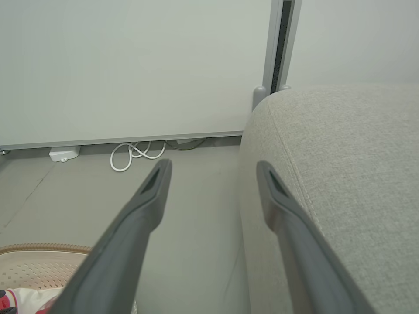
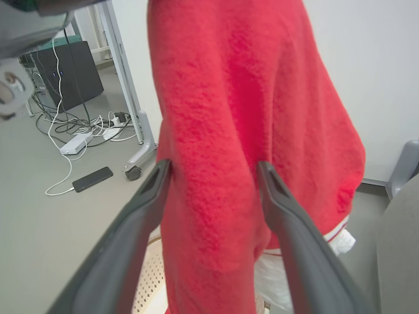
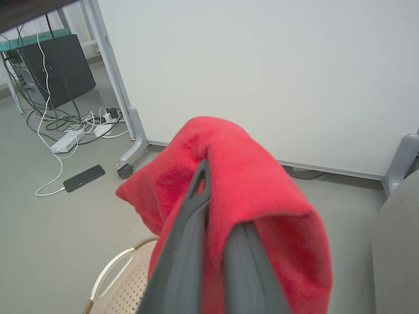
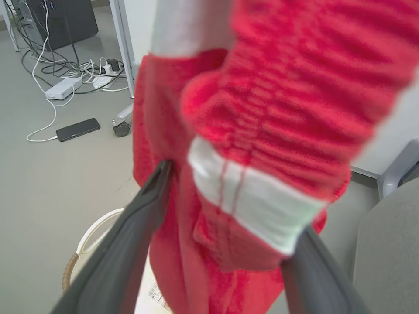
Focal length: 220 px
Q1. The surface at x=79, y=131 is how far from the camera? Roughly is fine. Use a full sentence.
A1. In this image, the depth of the surface at x=79, y=131 is roughly 880 mm.

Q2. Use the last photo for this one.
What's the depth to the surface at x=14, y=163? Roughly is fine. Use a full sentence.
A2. The surface at x=14, y=163 sits 756 mm from the camera.

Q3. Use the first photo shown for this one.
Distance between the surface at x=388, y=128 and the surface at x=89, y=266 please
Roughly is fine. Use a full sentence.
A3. The straight-line distance between the surface at x=388, y=128 and the surface at x=89, y=266 is 308 mm.

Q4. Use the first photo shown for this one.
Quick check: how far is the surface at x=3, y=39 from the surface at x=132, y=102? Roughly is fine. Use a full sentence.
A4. The vector from the surface at x=3, y=39 to the surface at x=132, y=102 has a length of 351 mm.

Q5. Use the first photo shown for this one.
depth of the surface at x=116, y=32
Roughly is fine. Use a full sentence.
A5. In camera coordinates, the surface at x=116, y=32 has a depth of 539 mm.

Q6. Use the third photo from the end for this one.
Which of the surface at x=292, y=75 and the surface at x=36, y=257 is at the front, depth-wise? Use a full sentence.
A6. From the camera's viewpoint, the closer of the surface at x=292, y=75 and the surface at x=36, y=257 is the surface at x=292, y=75.

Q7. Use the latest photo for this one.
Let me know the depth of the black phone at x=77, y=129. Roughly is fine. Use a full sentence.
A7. The distance from the camera to the black phone at x=77, y=129 is 887 mm.

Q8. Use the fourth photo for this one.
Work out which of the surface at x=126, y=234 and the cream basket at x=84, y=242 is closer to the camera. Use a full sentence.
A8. For the surface at x=126, y=234 versus the cream basket at x=84, y=242, closer to the camera is the surface at x=126, y=234.

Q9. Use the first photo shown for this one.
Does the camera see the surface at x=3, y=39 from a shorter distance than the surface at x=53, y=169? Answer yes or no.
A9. Yes

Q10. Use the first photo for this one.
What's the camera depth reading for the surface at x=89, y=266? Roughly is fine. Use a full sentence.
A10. From where the picture was taken, the surface at x=89, y=266 is about 58 mm away.

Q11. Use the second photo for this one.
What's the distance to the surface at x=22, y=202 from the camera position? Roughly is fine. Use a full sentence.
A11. The distance from the camera to the surface at x=22, y=202 comes out to 874 mm.

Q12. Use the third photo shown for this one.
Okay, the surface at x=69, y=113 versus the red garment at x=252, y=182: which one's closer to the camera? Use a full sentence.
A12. Comparing the surface at x=69, y=113 with the red garment at x=252, y=182, the nearer to the camera is the red garment at x=252, y=182.

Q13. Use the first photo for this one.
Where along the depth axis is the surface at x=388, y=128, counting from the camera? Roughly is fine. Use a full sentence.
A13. The surface at x=388, y=128 is at a depth of 238 mm.

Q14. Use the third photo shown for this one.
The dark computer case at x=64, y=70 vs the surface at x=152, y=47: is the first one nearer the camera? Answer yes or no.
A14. No

